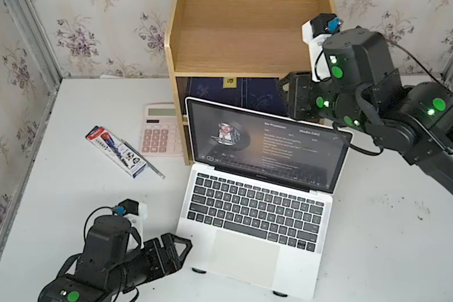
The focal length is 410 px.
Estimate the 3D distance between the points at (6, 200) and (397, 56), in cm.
112.9
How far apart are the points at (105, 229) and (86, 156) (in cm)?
49.2
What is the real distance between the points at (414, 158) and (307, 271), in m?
0.464
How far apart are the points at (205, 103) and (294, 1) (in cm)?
36.4
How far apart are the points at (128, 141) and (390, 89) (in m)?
0.765
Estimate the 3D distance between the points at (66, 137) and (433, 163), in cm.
93.5
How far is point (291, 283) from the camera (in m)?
0.831
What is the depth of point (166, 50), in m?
0.744
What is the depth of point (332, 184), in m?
0.817
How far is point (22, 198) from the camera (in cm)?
98.5
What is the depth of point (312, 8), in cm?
93.2
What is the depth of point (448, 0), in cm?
109.3
